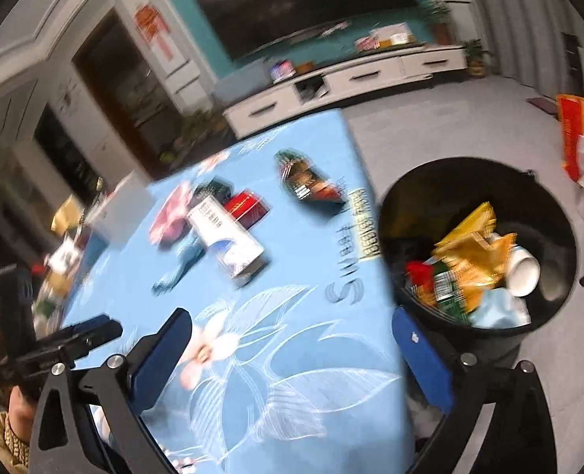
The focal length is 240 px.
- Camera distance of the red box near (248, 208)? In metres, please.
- ~0.324 m
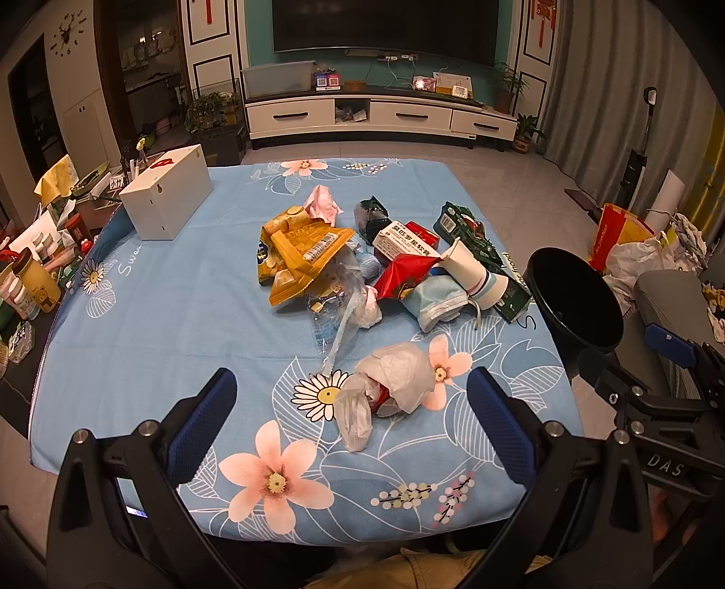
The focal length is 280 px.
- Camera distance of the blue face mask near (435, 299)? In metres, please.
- ~0.304 m
